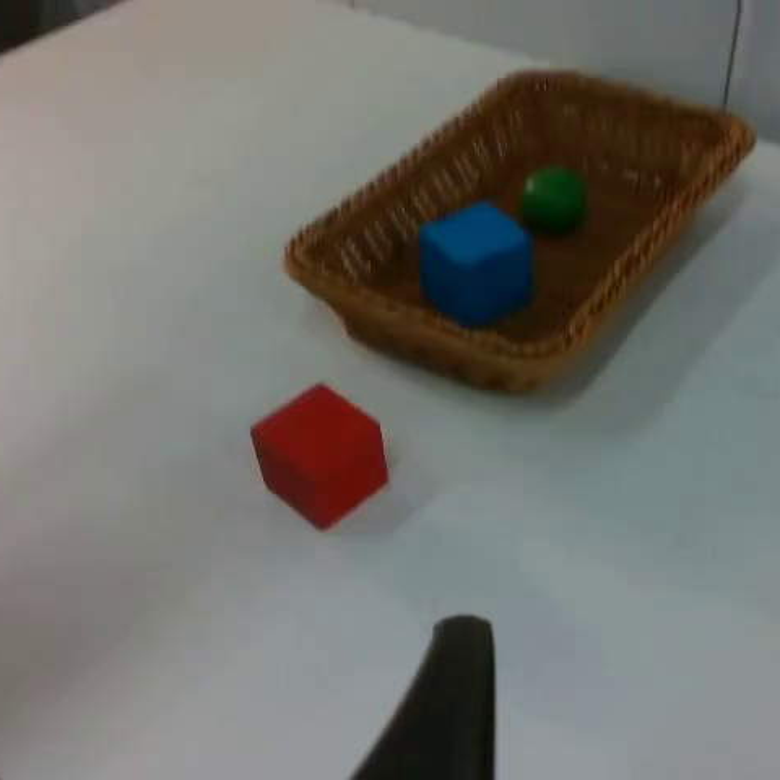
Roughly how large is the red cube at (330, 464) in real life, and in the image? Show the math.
Real size ~ 6.3 cm
Edges: (285, 406), (359, 502)
Size in pixels = sqrt((359 - 285)**2 + (502 - 406)**2) = 121 px
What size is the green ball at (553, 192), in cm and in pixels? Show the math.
Real size ~ 4.2 cm
Edges: (553, 168), (553, 233)
Size in pixels = 233 - 168 = 65 px
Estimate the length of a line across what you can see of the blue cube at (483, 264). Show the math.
Real size ~ 6.7 cm
Edges: (421, 264), (532, 264)
Size in pixels = 532 - 421 = 111 px
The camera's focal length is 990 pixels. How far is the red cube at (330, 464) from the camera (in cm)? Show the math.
Distance from the camera = focal length * real size / size in pixels = 990 * 6.3 / 121 = 51.5 cm
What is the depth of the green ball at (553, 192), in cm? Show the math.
Distance from the camera = focal length * real size / size in pixels = 990 * 4.2 / 65 = 64.0 cm
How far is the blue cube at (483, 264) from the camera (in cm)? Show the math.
Distance from the camera = focal length * real size / size in pixels = 990 * 6.7 / 111 = 59.8 cm
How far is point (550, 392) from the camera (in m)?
0.582
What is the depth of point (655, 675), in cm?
44.5
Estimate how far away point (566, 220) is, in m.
0.650
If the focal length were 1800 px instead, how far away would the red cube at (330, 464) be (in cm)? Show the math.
Distance from the camera = focal length * real size / size in pixels = 1800 * 6.3 / 121 = 93.7 cm
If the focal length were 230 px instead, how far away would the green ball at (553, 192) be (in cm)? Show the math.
Distance from the camera = focal length * real size / size in pixels = 230 * 4.2 / 65 = 14.9 cm
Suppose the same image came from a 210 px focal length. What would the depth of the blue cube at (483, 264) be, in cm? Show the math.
Distance from the camera = focal length * real size / size in pixels = 210 * 6.7 / 111 = 12.7 cm
